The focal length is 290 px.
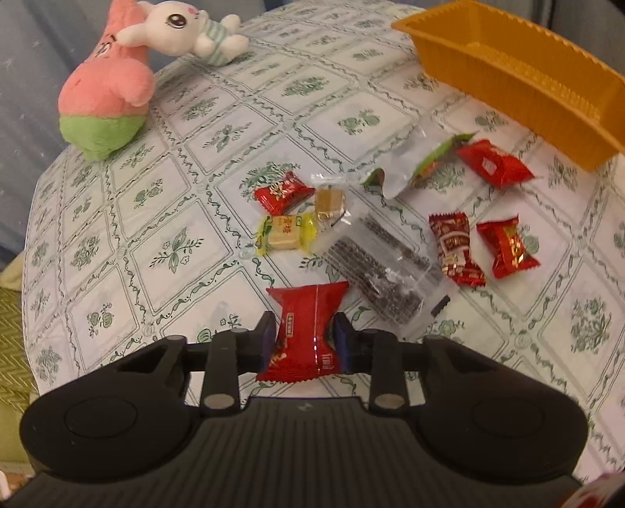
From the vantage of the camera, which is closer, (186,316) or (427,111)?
(186,316)

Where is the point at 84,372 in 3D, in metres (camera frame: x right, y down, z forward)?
(-0.202, 0.115, 0.192)

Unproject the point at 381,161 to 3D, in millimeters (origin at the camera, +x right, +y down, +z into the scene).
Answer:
(59, -66, 213)

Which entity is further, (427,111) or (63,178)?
(63,178)

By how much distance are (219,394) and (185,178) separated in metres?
0.25

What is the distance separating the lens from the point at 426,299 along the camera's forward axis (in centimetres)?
15.2

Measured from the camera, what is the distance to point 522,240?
16.9 centimetres

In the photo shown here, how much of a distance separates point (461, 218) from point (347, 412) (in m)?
0.16

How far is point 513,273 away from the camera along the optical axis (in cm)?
14.9

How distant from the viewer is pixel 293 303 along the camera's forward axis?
0.15m

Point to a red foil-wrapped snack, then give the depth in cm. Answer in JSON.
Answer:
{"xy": [306, 331], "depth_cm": 14.4}

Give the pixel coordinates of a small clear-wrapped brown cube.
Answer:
(330,201)

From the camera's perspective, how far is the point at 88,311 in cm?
22.1

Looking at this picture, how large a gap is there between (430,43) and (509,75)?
0.09m

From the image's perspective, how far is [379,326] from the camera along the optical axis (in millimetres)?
170

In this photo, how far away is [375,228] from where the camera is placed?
0.18 m

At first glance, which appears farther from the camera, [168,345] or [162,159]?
[162,159]

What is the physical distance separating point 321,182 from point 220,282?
11.0 cm

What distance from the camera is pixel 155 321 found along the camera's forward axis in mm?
203

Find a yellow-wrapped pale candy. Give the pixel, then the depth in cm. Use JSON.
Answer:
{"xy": [285, 232], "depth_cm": 20.4}

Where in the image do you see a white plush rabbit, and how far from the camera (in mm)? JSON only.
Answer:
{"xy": [183, 29], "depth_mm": 286}
